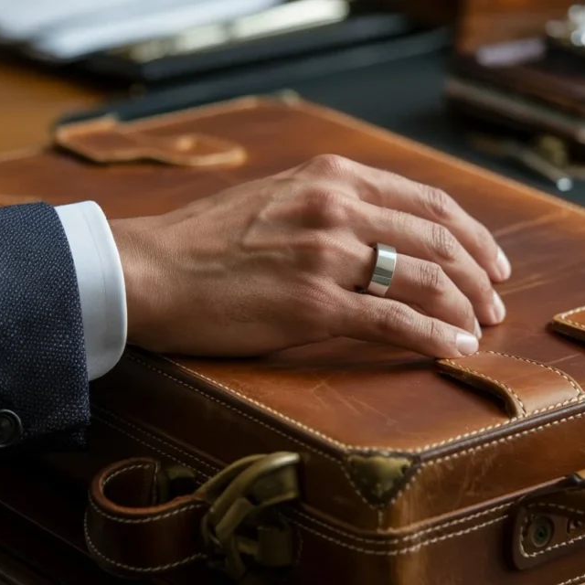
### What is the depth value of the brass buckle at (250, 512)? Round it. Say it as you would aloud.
One hundred centimetres.

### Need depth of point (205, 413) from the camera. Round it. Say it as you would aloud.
One hundred four centimetres.

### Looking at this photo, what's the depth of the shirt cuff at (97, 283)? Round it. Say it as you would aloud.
One hundred eight centimetres.

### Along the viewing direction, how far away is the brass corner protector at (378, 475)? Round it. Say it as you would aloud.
Ninety-seven centimetres.

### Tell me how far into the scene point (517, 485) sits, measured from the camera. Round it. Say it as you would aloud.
One hundred one centimetres.

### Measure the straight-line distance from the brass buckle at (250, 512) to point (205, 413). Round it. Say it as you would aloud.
Six centimetres.

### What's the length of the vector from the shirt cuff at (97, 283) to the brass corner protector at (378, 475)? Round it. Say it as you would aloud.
Nineteen centimetres.

